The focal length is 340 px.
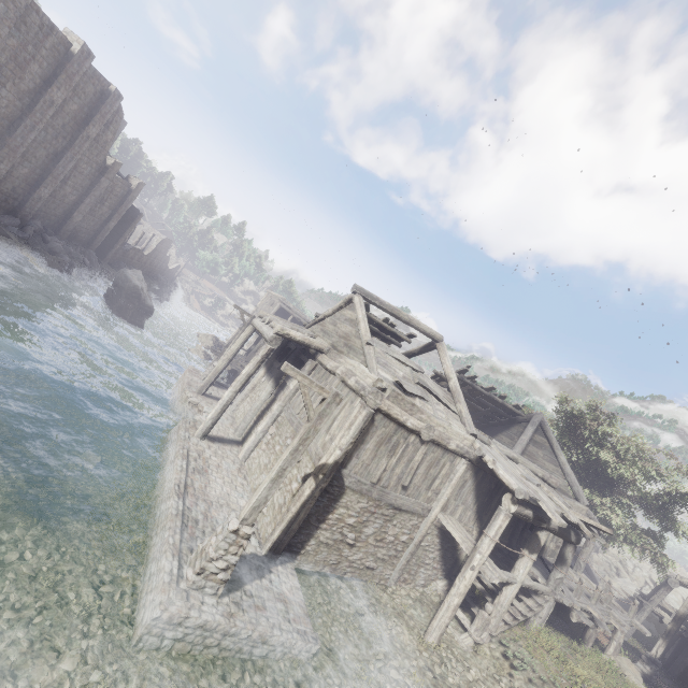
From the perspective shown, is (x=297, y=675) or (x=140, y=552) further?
(x=140, y=552)

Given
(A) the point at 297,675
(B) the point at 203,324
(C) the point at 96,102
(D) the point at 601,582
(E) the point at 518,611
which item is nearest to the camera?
(A) the point at 297,675

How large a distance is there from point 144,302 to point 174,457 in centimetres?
2422

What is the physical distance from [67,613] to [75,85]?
3140 centimetres

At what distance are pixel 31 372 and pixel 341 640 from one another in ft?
44.9

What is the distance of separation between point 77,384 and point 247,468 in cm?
774

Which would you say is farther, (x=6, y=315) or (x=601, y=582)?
(x=601, y=582)

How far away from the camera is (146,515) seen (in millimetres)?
9562

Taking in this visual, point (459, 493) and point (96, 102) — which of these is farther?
point (96, 102)

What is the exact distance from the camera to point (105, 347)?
1973 cm

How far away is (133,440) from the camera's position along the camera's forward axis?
12.7 m

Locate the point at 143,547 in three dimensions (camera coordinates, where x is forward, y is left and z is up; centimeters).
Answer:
(848, 494, -502)

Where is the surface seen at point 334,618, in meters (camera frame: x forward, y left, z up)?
(9.63, 0.26, -7.69)

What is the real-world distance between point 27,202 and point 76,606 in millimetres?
31017

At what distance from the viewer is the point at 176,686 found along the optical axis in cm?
607

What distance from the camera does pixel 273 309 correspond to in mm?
45875

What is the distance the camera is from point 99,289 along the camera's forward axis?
3105 centimetres

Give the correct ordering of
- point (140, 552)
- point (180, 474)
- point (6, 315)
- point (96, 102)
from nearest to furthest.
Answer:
point (140, 552)
point (180, 474)
point (6, 315)
point (96, 102)

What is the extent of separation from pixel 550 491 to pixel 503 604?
13.5 feet

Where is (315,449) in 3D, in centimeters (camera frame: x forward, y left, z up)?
(1084, 90, -334)

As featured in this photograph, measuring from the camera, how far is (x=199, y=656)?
6766mm

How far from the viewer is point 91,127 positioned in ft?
86.5

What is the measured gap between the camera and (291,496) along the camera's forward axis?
34.3 ft
